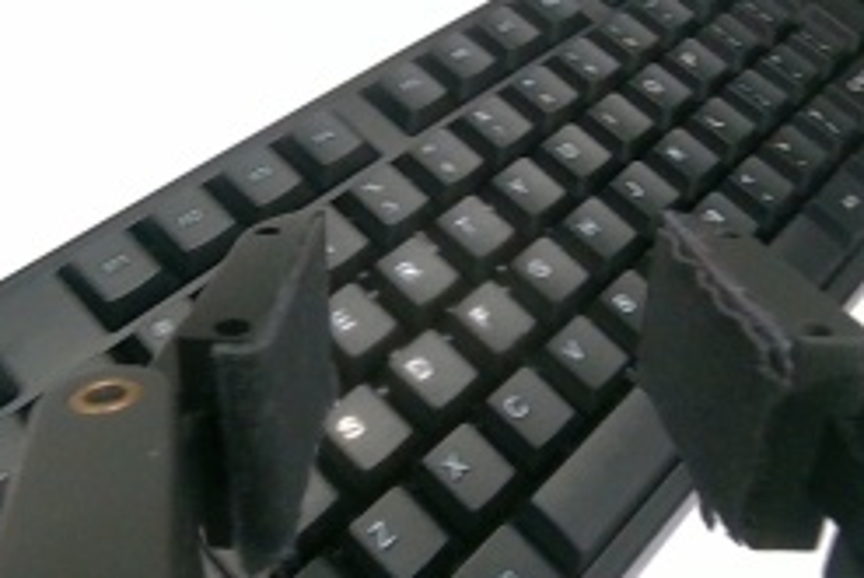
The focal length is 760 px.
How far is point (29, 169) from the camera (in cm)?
18.7
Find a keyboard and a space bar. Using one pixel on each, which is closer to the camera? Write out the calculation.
Keyboard: pixel (750, 75), depth ≈ 21.5 cm
Space bar: pixel (582, 502), depth ≈ 14.7 cm
Comparison: 14.7 < 21.5
Closer: space bar
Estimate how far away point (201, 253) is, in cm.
16.0
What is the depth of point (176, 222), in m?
0.161
